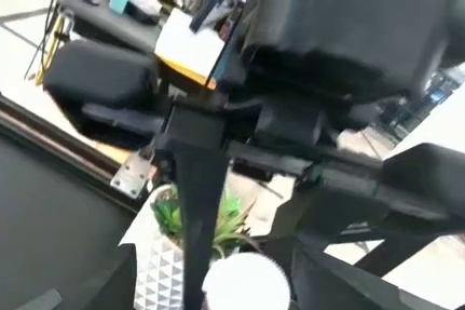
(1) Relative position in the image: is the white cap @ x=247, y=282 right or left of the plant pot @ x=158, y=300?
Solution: right
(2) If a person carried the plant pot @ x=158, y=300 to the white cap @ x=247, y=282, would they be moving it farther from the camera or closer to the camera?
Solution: closer
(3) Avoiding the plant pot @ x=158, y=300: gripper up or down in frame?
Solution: up
